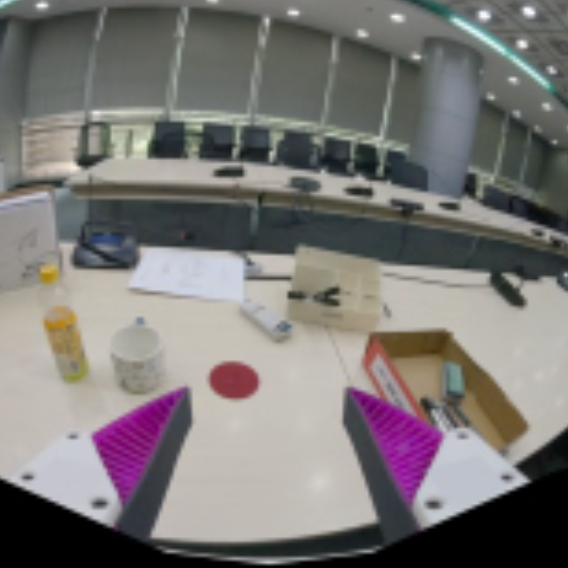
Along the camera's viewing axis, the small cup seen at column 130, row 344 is 520 mm out.
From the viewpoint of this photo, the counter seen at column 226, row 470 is 395 mm away.
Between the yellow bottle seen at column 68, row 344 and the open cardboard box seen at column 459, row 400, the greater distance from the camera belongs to the open cardboard box.
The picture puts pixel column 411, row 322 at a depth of 808 mm.
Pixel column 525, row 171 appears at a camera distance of 7438 mm.
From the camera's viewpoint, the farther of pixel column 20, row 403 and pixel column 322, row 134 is pixel column 322, row 134.
